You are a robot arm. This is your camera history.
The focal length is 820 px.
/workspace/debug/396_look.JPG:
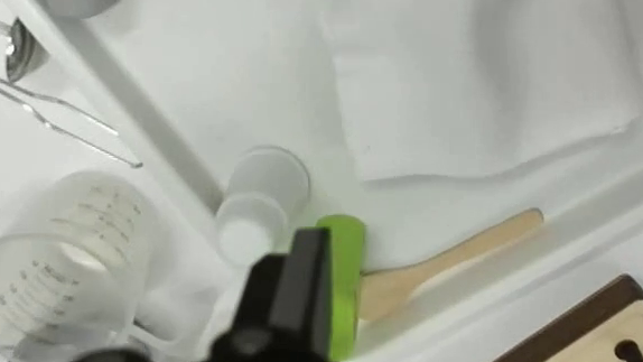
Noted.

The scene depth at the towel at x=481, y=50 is 380 millimetres.
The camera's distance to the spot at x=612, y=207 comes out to 447 millimetres.
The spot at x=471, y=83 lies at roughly 391 millimetres from the camera.
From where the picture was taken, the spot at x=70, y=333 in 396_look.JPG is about 419 millimetres away.
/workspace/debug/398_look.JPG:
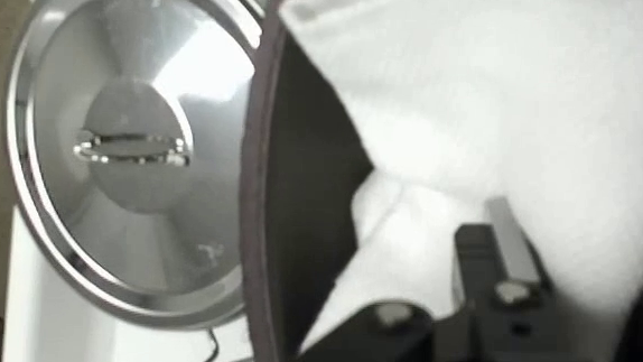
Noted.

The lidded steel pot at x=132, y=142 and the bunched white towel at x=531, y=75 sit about 121 millimetres from each other.
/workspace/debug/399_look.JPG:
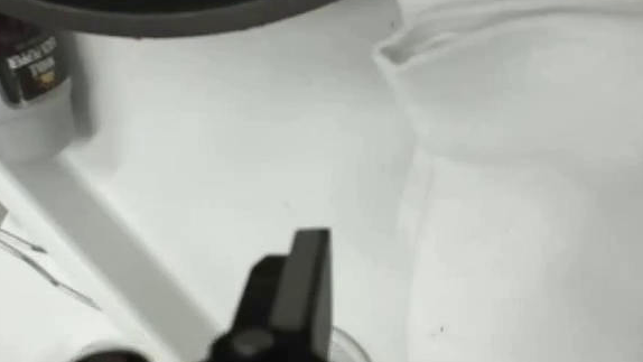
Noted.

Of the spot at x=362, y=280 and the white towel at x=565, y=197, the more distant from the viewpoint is the spot at x=362, y=280.
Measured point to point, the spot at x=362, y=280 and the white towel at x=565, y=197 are 108 millimetres apart.
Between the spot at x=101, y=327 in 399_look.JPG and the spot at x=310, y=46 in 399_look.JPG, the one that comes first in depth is the spot at x=310, y=46 in 399_look.JPG.
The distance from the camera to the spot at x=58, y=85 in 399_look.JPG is 307 millimetres.
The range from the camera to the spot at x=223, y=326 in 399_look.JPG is 337 millimetres.
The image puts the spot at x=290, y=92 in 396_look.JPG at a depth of 447 millimetres.
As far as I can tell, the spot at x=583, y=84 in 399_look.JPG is 191 millimetres from the camera.
